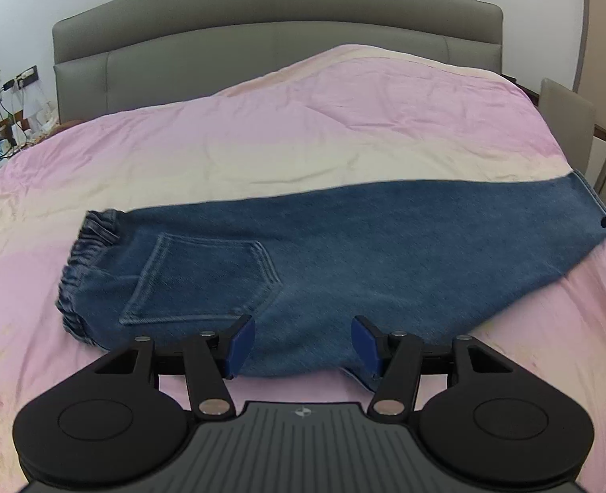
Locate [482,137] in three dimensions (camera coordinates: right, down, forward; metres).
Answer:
(0.458, -0.278, 0.618)

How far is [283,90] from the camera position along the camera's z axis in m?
0.737

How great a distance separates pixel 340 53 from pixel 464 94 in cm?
40.7

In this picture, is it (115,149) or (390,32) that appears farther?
(390,32)

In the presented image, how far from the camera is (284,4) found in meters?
0.764

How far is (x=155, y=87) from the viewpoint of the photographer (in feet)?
2.798

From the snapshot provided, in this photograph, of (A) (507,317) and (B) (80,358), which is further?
(A) (507,317)

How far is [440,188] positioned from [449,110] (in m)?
0.377

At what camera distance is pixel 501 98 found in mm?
698

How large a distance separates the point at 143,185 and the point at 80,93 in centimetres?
92.4

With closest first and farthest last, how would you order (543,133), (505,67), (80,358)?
(80,358) < (543,133) < (505,67)

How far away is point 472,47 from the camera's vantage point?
84.0 centimetres

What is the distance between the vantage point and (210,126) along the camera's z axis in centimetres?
60.0

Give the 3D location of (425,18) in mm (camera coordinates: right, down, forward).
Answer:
(457, -852, 791)

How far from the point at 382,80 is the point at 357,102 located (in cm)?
13.5

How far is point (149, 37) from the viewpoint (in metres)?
0.789

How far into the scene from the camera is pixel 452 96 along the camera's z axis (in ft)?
2.265

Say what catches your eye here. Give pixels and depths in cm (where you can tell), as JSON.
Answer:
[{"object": "bed", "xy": [262, 135], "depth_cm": 57.4}, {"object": "elastic waistband", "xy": [86, 263]}, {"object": "back pocket", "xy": [206, 279]}]
